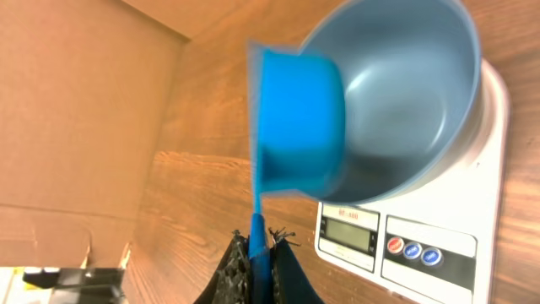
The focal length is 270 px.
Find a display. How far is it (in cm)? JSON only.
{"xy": [348, 233], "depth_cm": 26.9}
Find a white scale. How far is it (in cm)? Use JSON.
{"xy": [411, 240], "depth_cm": 22.3}
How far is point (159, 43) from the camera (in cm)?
85.1
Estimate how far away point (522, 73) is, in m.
0.212
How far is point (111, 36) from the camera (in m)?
0.763
